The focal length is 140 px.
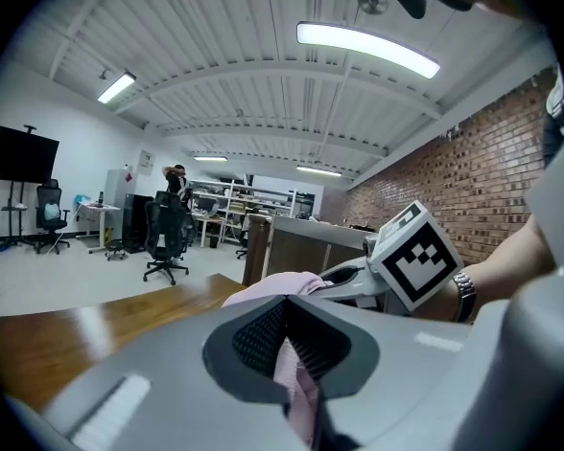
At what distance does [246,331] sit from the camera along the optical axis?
6.6cm

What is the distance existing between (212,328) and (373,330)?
7.9 cm

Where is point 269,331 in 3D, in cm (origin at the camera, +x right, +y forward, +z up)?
(-0.9, 8.1, -6.8)

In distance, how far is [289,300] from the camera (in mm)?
97

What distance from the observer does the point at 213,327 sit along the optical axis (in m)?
0.06

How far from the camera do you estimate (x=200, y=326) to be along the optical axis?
0.06m

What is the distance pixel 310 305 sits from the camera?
3.38 inches

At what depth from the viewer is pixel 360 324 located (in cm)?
6.1

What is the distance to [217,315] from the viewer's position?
73 mm

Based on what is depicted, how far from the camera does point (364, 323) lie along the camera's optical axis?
6.1 cm

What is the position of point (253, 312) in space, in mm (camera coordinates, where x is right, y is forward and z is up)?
(-17, 78, -51)

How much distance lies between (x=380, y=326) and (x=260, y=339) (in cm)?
6.7
